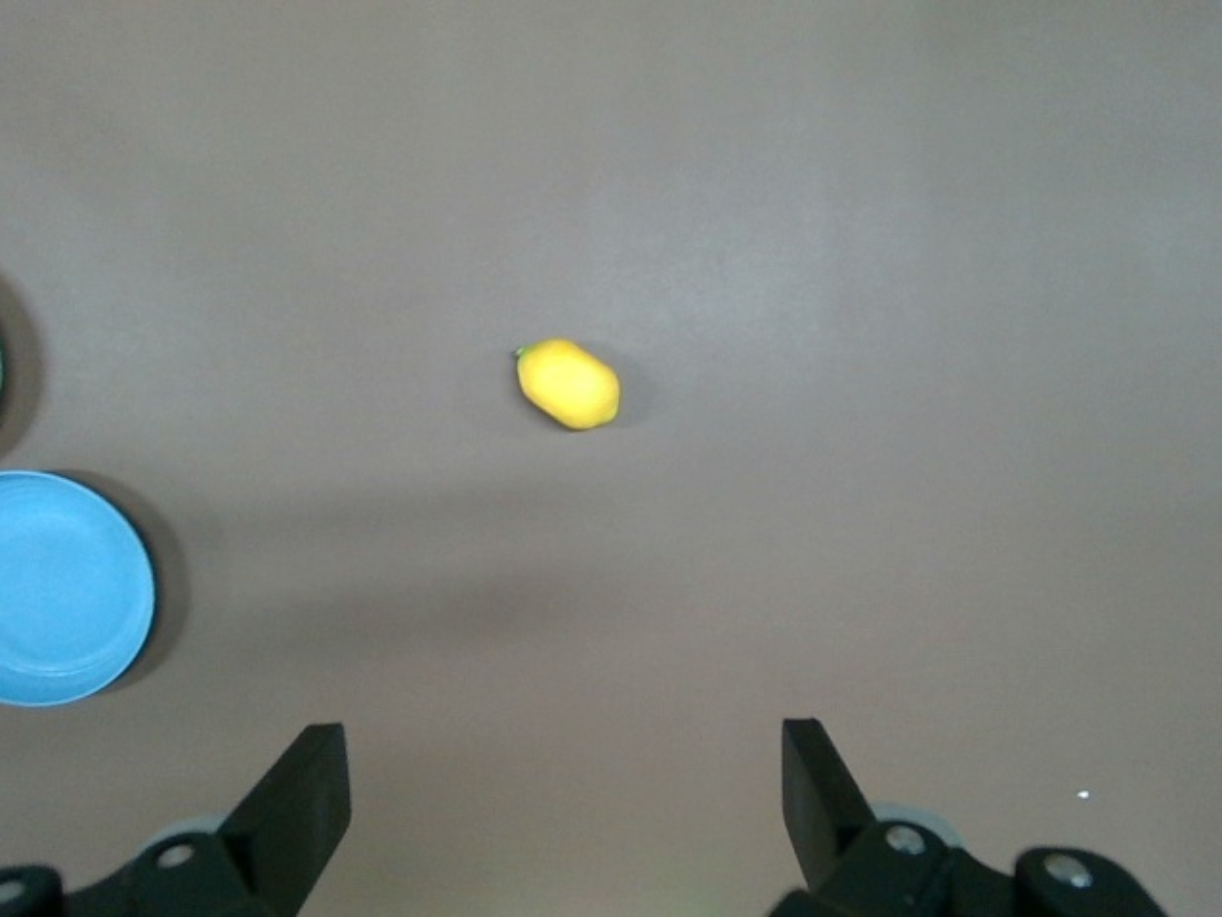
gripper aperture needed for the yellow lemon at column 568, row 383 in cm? 5.7 centimeters
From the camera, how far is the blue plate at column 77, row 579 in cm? 61.4 centimeters
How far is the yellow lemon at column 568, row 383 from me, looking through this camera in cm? 56.0 centimeters
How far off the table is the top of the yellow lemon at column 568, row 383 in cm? 6.0 centimeters
